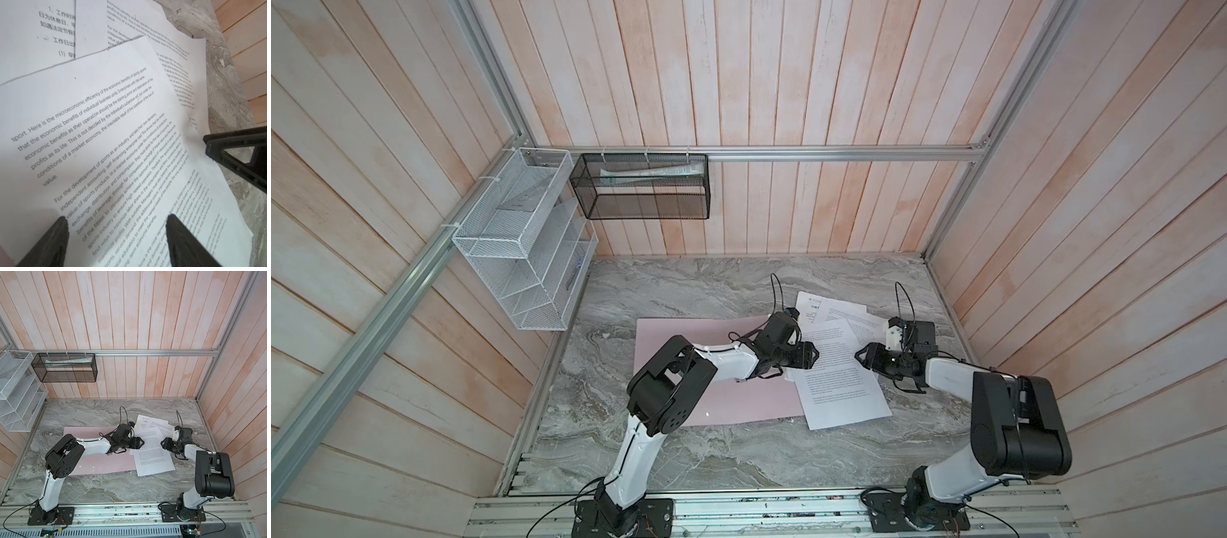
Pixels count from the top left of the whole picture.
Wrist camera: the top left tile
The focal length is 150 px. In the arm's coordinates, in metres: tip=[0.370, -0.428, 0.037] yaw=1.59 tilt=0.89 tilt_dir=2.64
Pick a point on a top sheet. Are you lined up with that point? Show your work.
Top sheet: at (69, 139)
Where the gripper would land, going straight down: (100, 218)
Error right in the picture: about -0.027 m
Error up in the picture: about 0.053 m
Picture right, in the arm's axes = (cos(yaw), sin(yaw)) = (cos(1.59), sin(1.59)) = (-0.019, 1.000)
Picture up, in the arm's axes = (-sin(yaw), cos(yaw)) = (-1.000, -0.019)
Move = error right * picture right + error up * picture up = -0.027 * (-0.019, 1.000) + 0.053 * (-1.000, -0.019) = (-0.052, -0.028) m
New position = tip + move = (0.370, -0.428) + (-0.052, -0.028) = (0.318, -0.456) m
Distance to move = sqrt((-0.052)^2 + (-0.028)^2) = 0.059 m
Lined up (within 0.02 m)? 0.059 >= 0.02, so no
